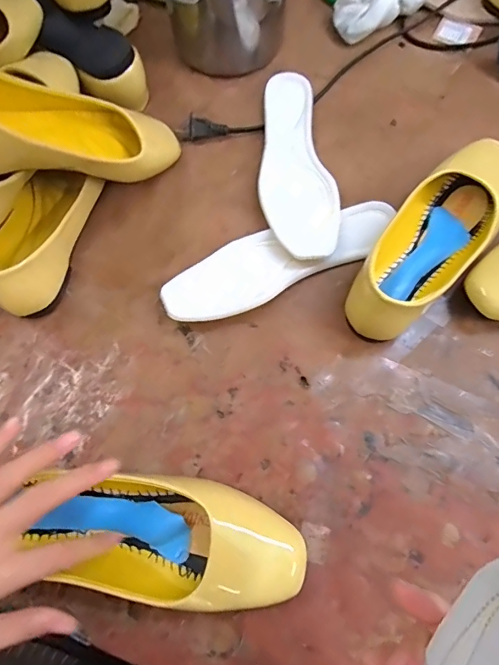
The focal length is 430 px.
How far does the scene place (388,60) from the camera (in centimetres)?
51.8

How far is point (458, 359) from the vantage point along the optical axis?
388 millimetres

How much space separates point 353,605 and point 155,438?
7.94 inches

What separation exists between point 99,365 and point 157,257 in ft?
0.40

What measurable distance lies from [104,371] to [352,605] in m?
0.28

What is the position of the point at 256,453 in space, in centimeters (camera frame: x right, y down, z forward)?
(0.6, 10.2, 36.3)

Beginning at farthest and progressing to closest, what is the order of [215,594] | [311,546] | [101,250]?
[101,250]
[311,546]
[215,594]

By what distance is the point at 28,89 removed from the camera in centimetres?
34.6

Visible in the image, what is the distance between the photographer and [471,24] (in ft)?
1.78

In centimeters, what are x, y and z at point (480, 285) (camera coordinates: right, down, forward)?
(20.7, -4.2, 38.6)

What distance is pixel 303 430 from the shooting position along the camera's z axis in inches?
14.54

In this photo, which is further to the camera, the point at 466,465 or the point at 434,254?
the point at 434,254

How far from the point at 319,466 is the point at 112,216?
319mm

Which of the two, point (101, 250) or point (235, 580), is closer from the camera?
point (235, 580)

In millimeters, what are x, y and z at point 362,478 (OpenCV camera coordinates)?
(93, 120, 354)

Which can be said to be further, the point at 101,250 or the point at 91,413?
the point at 101,250

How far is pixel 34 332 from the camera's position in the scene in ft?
1.33

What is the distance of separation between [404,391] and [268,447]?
0.13 meters

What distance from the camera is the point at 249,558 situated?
1.002 feet

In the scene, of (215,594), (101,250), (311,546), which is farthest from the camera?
(101,250)

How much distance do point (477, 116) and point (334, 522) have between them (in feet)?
1.52

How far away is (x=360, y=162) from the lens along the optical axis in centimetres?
46.4

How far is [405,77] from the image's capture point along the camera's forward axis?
1.671 feet
